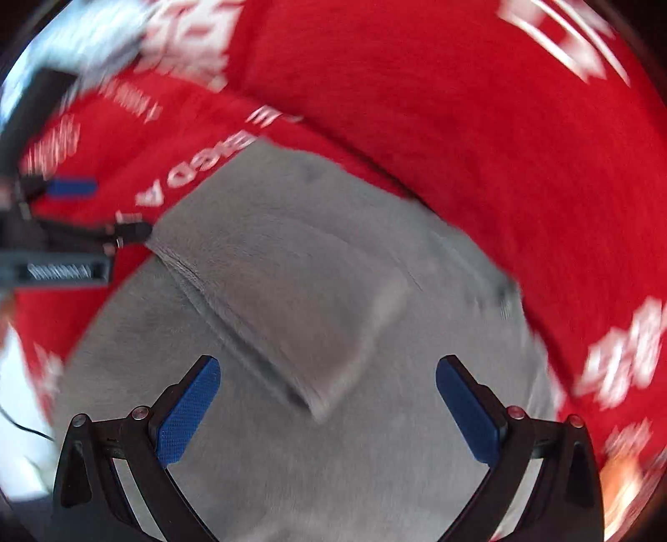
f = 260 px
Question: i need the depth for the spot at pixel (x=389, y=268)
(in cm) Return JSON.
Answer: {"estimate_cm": 24.4}

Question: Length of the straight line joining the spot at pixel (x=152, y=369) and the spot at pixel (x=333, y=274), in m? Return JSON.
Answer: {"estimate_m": 0.178}

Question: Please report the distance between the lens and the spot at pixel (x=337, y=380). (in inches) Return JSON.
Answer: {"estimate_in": 7.5}

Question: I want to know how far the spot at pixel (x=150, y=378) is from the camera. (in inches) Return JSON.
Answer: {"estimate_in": 6.3}

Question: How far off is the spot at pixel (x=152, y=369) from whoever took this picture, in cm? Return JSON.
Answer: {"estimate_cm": 16.4}

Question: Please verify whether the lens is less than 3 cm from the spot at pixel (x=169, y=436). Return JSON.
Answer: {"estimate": false}

